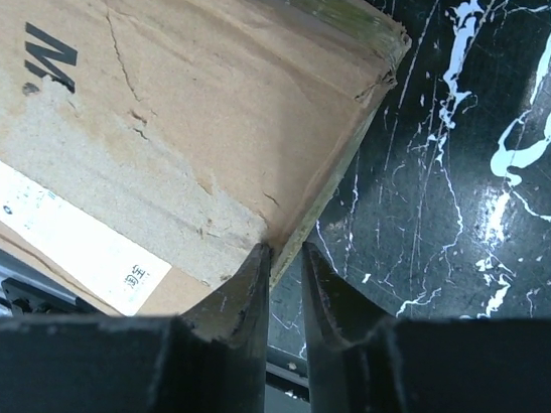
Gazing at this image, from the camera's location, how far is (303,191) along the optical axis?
13.4 cm

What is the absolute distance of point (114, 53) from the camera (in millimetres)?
135

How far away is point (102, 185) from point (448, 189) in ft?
0.542

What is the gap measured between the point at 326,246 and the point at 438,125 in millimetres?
101

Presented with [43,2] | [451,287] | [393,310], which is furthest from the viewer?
[393,310]

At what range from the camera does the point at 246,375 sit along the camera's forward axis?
66 millimetres

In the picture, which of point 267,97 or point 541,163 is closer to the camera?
point 267,97

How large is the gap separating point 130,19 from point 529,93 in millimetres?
165

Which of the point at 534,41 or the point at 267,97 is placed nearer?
the point at 267,97

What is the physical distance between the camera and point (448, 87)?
18.2 centimetres

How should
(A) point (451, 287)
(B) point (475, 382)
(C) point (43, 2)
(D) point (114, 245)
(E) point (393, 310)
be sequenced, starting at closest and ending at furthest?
1. (B) point (475, 382)
2. (C) point (43, 2)
3. (D) point (114, 245)
4. (A) point (451, 287)
5. (E) point (393, 310)

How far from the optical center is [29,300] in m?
0.476

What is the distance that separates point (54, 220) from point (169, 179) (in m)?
0.071

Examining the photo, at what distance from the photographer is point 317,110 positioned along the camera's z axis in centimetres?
11.9

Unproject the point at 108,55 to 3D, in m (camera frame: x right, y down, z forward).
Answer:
(-0.057, -0.052, 0.137)

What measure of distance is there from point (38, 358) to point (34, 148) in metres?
0.163

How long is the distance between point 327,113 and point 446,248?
0.441ft

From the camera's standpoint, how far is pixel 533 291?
0.662ft

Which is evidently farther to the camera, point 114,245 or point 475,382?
point 114,245

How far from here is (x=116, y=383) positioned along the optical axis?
1.26 inches

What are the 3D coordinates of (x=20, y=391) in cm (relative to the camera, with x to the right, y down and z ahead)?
(-2.0, 1.5, 3.2)

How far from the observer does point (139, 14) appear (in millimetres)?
126

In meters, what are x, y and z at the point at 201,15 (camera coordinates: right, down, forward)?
(-0.022, -0.057, 0.118)
